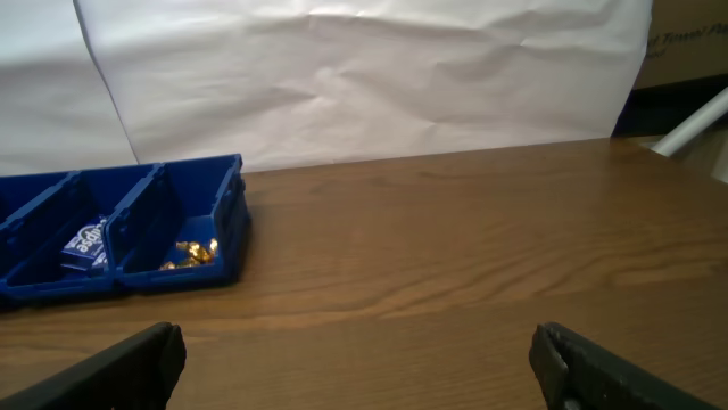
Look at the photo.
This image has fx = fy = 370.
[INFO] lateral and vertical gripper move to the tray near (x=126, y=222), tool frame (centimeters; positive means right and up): (-22.8, -10.5)
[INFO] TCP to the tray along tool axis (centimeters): 22.6
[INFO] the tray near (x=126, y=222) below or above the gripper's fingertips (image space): above
